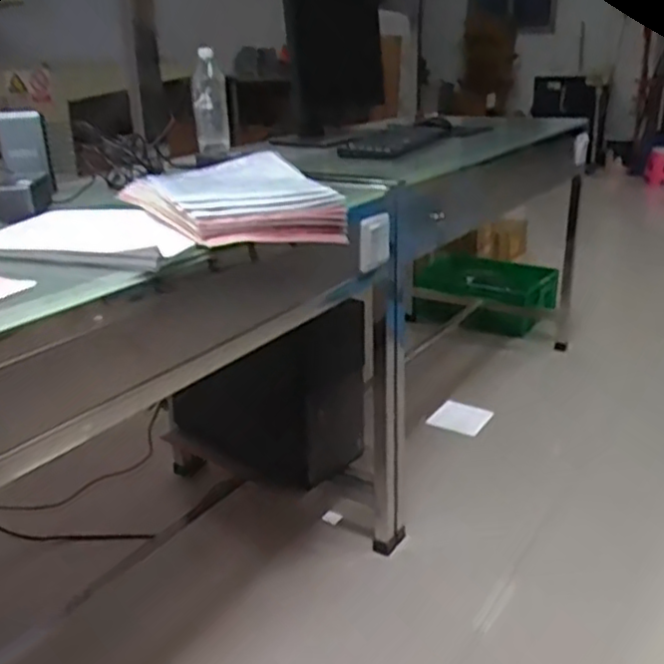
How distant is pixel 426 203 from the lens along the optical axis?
1239 mm

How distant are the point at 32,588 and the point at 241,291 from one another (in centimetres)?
96.8

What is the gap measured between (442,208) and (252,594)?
0.75m

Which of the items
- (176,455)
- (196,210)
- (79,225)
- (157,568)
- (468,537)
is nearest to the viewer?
(196,210)

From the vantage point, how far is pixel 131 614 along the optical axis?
4.210ft

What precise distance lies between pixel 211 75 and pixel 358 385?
705 mm

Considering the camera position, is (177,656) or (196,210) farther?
(177,656)

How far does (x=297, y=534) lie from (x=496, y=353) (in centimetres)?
106.1

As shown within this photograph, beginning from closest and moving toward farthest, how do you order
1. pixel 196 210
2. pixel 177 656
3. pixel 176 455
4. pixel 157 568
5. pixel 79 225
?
pixel 196 210 → pixel 79 225 → pixel 177 656 → pixel 157 568 → pixel 176 455

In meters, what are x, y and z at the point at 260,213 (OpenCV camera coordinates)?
(-0.088, -0.145, 0.870)

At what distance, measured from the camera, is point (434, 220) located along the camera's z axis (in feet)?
4.17

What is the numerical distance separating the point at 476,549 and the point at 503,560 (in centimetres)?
5.6

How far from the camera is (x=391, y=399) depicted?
133.5cm

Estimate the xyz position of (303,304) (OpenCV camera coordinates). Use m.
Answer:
(-0.040, -0.038, 0.994)

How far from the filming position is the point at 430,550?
1.38 meters

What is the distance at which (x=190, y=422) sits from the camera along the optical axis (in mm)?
1483

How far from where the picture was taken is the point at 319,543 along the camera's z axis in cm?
137.9

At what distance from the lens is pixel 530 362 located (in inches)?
87.58

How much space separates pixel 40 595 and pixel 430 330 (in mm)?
1507

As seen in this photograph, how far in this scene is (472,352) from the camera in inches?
86.27

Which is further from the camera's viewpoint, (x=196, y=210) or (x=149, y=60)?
(x=149, y=60)

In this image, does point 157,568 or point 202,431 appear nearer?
point 157,568

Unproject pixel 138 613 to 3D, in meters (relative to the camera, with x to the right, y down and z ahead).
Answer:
(-0.352, 0.512, 1.287)
